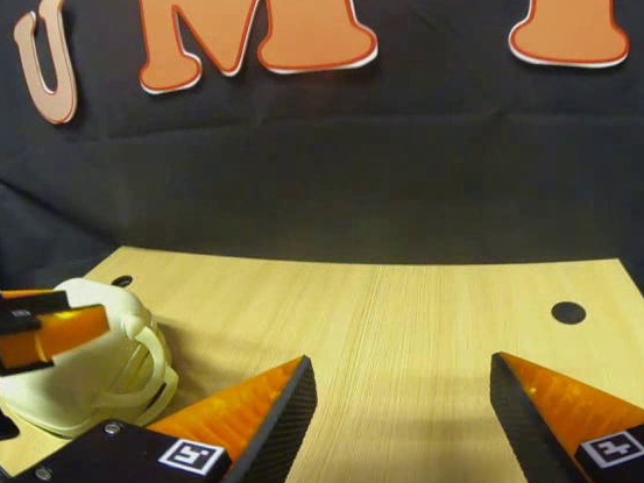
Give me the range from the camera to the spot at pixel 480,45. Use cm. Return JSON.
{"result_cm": 33.9}
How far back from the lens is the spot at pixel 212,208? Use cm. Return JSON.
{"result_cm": 62.4}
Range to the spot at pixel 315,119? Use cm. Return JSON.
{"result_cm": 45.7}
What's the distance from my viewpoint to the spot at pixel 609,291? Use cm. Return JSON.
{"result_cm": 45.0}
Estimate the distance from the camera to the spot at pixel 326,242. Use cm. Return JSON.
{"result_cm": 61.7}
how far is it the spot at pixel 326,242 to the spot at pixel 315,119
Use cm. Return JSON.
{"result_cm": 24.1}
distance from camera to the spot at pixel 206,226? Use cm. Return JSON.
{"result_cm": 65.9}
